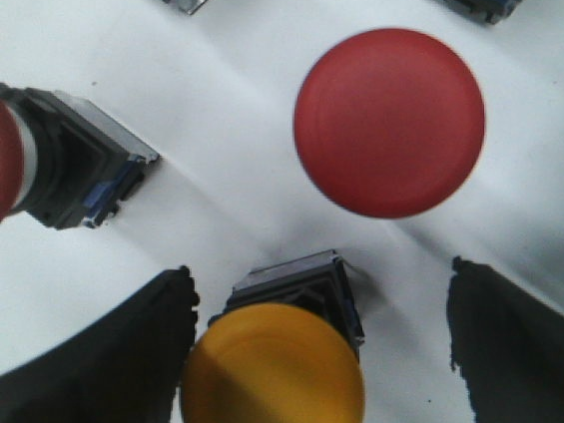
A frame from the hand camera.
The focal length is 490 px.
- With a gradient filter shading the lower part of the frame, which of the yellow button seen at (272, 376) or the red button seen at (389, 121) receives heavier shading?
Options: the yellow button | the red button
- the yellow button
- Which word wrongly describes where the yellow button seen at (272, 376) is relative to the red button seen at (389, 121), right or left?
Options: left | right
- right
- To crop this photo so the red button seen at (389, 121) is cut out but the yellow button seen at (272, 376) stays in, which side should be trimmed: right or left?
Options: right | left
- right
